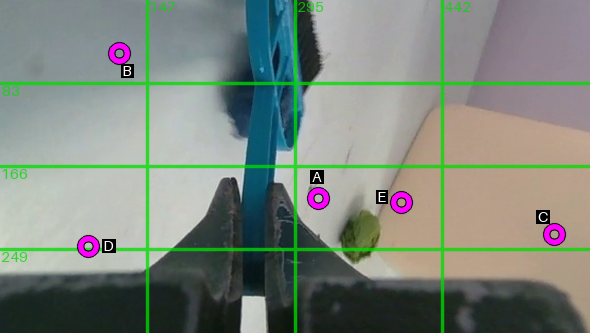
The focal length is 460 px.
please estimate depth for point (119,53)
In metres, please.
0.144 m
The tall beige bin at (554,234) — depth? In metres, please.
0.381 m
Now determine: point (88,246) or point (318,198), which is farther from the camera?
point (318,198)
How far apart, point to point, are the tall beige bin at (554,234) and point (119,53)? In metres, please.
0.367 m
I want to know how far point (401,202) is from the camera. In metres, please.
0.437 m
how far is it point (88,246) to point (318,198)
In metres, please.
0.177 m
